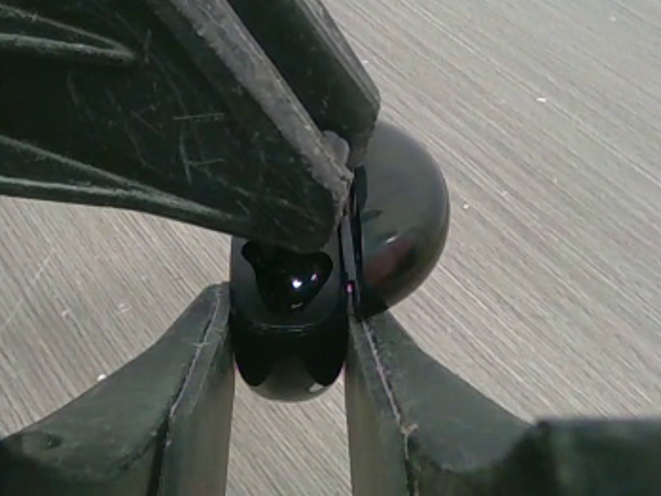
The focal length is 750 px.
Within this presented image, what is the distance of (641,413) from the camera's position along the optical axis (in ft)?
1.036

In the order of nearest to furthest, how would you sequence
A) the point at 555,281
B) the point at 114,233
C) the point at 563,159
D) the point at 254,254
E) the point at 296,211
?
1. the point at 296,211
2. the point at 254,254
3. the point at 114,233
4. the point at 555,281
5. the point at 563,159

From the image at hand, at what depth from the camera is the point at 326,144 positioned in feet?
0.350

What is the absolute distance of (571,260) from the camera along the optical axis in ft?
1.219

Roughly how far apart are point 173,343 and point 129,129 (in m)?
0.032

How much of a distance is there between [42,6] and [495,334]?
0.273 m

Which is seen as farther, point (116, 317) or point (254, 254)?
point (116, 317)

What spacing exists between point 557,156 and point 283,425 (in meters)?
0.239

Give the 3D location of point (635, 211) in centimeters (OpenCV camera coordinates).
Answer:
(16.4, -2.0, 40.7)

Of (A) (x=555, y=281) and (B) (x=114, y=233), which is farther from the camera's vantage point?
(A) (x=555, y=281)

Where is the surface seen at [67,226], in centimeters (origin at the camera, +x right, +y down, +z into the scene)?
(-11.8, -1.0, 32.8)

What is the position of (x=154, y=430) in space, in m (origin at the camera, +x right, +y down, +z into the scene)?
(-0.019, 0.019, 0.079)

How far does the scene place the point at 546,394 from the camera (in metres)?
0.314

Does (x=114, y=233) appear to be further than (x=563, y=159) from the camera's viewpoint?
No

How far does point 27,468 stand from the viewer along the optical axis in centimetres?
4.1

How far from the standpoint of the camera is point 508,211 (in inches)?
15.29

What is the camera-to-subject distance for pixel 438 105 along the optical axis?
1.451 ft

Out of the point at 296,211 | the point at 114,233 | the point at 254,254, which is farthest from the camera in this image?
the point at 114,233

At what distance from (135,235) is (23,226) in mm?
49

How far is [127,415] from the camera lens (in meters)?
0.084

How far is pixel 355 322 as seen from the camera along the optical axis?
0.123 meters

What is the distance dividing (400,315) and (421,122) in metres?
0.144
